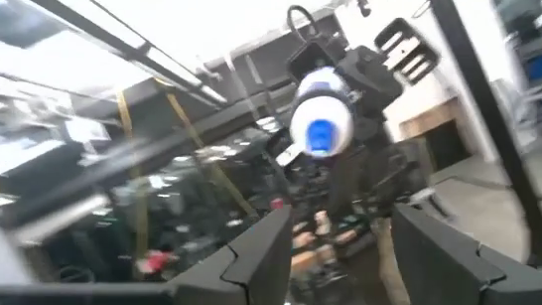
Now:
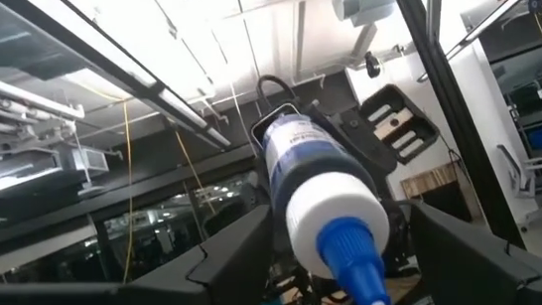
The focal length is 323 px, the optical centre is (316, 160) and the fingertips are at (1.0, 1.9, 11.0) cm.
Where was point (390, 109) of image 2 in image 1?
[401, 37]
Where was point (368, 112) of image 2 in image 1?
[382, 42]
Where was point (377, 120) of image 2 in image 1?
[389, 49]
